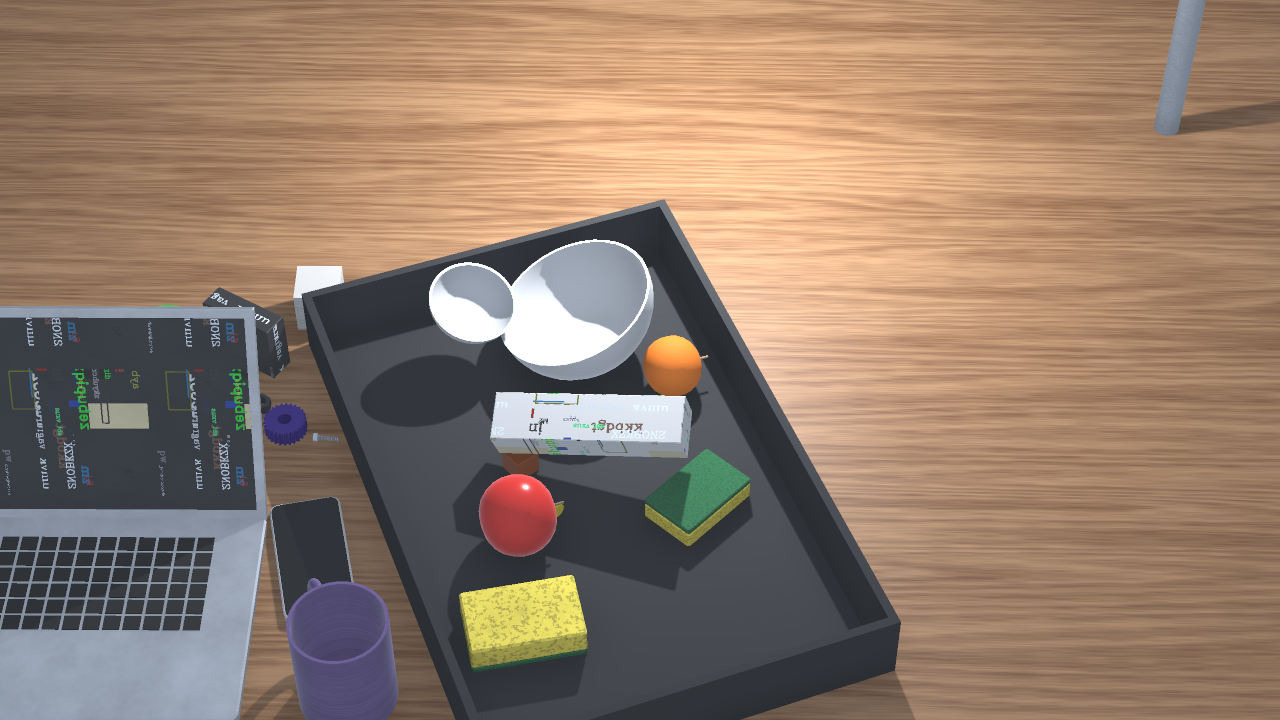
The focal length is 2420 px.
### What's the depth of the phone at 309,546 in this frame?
Approximately 2.35 m.

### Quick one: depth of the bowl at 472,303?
It's about 2.50 m away.

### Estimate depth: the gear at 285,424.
It's roughly 2.44 m from the lens.

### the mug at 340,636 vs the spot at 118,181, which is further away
I think the spot at 118,181.

